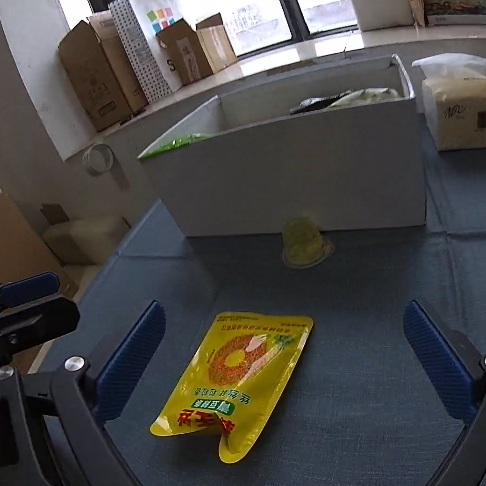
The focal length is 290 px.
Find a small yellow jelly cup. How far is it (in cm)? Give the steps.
Pixel: (302, 245)
Edge pixels: (284, 226), (317, 263)
Size in pixels = sqrt((317 - 284)^2 + (263 - 226)^2) = 50 px
True size ≈ 4.5 cm
Distance = focal length * true size / size in pixels = 290 * 4.5 / 50 = 26.1 cm
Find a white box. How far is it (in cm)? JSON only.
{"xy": [295, 180], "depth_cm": 25.0}
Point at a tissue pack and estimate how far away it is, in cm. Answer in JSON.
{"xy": [474, 110], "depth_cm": 26.9}
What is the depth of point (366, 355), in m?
0.171
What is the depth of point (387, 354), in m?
0.165
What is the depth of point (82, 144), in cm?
82.4
